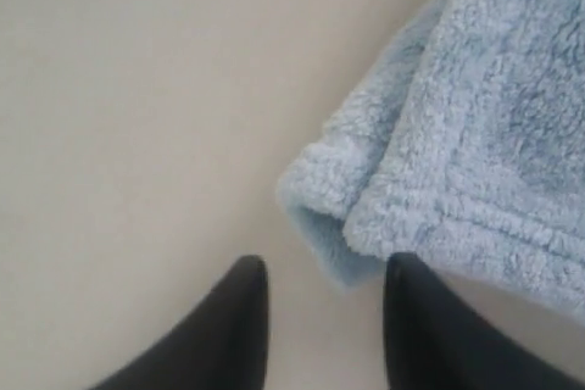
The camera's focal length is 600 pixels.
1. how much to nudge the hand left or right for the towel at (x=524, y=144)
right by 5.1 cm
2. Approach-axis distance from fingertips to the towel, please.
4.9 cm
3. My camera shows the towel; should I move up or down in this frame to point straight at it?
up
